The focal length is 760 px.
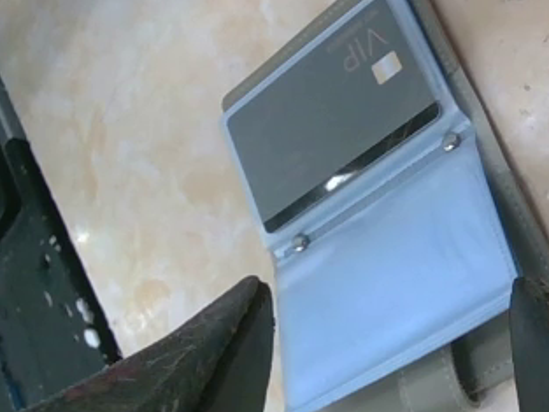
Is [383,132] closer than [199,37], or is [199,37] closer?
[383,132]

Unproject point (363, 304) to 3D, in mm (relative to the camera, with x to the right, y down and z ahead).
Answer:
(30, 32, 251)

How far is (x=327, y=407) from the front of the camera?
0.266m

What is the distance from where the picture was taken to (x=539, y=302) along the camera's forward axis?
120mm

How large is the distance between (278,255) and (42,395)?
0.166 m

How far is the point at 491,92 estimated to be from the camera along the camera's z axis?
251mm

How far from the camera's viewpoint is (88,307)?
15.11 inches

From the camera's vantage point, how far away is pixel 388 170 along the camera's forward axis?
10.28 inches

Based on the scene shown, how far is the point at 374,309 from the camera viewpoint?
0.247 metres

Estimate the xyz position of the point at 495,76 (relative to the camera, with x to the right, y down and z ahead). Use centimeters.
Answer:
(7.6, -4.4, 25.0)

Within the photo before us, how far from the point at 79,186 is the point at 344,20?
0.185 m

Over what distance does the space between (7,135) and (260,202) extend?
0.736 ft

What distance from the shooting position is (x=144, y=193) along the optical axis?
37.1 cm

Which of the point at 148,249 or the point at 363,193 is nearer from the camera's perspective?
the point at 363,193

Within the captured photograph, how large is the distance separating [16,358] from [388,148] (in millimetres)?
243

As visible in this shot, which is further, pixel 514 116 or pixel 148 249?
pixel 148 249

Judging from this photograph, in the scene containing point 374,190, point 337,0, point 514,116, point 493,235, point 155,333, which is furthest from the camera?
point 155,333

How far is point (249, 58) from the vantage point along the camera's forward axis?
1.108ft

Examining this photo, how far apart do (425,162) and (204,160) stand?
0.123 meters

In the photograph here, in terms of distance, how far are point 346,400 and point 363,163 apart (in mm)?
82

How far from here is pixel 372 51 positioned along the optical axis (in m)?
0.271

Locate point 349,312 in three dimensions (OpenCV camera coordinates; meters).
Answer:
(0.026, 0.036, 0.254)

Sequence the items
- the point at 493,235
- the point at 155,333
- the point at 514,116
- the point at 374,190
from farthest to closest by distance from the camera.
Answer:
the point at 155,333, the point at 374,190, the point at 514,116, the point at 493,235
